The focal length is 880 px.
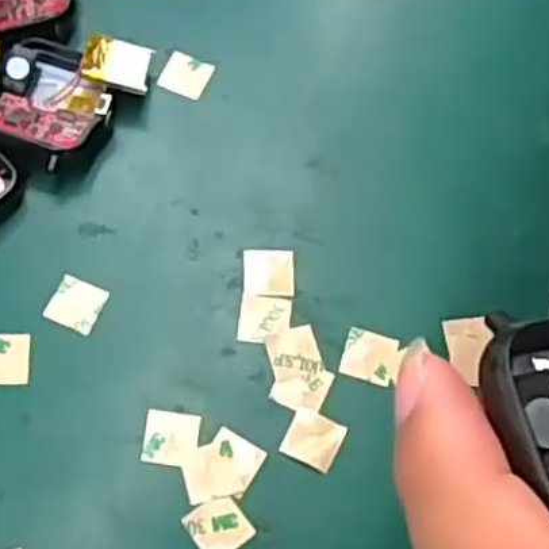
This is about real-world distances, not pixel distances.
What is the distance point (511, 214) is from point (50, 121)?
0.151 metres

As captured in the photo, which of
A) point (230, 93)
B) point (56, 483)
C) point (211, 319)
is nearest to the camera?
point (56, 483)

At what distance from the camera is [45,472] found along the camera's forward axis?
245mm

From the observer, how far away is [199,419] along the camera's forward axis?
25.5 centimetres

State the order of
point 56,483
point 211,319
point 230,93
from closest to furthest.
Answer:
point 56,483, point 211,319, point 230,93

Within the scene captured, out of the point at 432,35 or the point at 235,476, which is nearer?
the point at 235,476

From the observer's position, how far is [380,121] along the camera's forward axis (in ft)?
1.006

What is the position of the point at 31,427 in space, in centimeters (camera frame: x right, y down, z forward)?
(-7.0, 4.4, 24.9)

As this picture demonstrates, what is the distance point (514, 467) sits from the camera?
0.123 metres

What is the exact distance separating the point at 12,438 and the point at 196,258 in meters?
0.077

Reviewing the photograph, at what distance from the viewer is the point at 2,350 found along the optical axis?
10.09 inches

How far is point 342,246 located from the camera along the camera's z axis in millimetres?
283

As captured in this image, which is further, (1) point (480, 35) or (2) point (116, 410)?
(1) point (480, 35)

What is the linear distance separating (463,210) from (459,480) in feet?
0.605

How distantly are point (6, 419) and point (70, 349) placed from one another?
0.091ft

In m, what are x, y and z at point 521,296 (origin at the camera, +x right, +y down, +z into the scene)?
(0.076, 0.007, 0.281)

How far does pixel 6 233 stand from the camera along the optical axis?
0.271 metres

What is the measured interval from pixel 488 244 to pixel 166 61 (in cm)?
12.3

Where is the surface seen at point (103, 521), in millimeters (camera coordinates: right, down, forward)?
(-47, 68, 242)

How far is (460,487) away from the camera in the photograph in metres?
0.118

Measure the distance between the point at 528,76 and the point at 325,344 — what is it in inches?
4.95

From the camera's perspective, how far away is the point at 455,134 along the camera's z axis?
307 millimetres

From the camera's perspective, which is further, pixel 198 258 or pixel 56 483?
pixel 198 258
